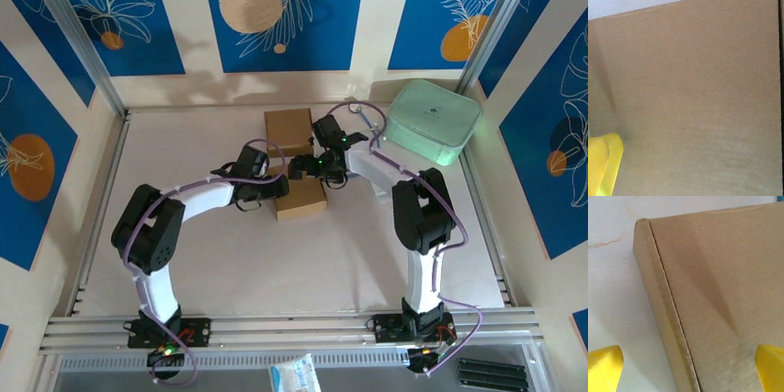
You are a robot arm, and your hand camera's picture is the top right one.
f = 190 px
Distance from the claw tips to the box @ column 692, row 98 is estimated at 0.028 m.
